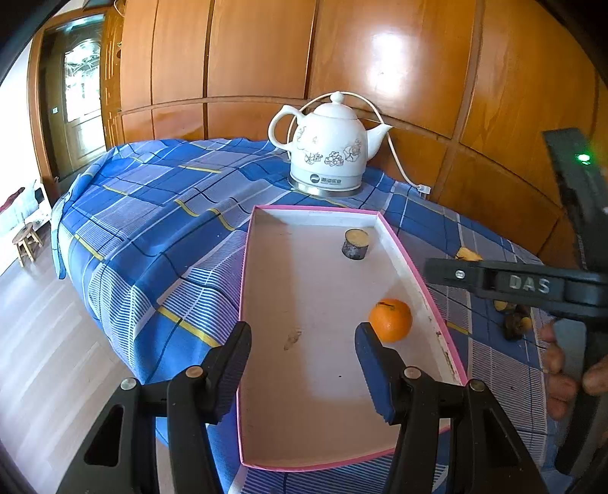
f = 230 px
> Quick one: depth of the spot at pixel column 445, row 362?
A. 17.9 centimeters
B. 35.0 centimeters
A
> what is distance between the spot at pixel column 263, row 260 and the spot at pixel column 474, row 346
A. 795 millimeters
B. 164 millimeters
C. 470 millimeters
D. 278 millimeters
D
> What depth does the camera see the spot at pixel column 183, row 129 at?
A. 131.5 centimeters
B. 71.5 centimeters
B
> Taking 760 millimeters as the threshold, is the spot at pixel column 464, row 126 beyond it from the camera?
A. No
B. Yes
A
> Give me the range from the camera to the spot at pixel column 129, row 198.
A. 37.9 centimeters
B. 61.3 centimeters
A
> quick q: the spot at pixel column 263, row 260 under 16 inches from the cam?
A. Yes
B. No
A
